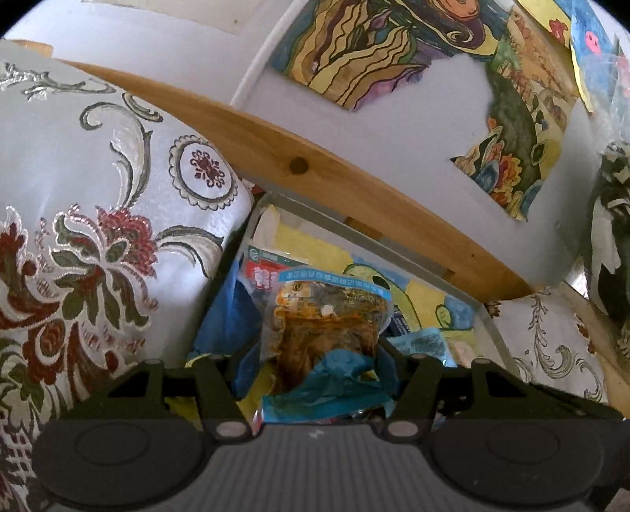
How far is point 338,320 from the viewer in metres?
0.150

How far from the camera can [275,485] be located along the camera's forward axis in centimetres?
4.3

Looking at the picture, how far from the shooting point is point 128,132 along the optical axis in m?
0.135

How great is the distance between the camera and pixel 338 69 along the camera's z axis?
0.986 feet

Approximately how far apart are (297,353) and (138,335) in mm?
79

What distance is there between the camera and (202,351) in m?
0.126

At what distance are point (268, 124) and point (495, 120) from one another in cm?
36.9

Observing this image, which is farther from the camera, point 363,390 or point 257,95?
point 257,95

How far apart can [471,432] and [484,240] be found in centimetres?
51.3

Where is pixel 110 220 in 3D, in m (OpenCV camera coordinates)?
(-0.105, -0.027, 0.120)

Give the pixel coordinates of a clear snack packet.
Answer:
(327, 331)

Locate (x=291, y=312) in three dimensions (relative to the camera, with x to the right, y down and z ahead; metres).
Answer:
(-0.014, 0.020, 0.153)

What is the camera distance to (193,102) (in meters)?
0.234

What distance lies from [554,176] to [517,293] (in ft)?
0.889

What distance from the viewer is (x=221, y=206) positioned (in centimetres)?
19.6

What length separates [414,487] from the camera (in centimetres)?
4.1

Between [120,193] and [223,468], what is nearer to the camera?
[223,468]

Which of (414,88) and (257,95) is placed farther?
(414,88)
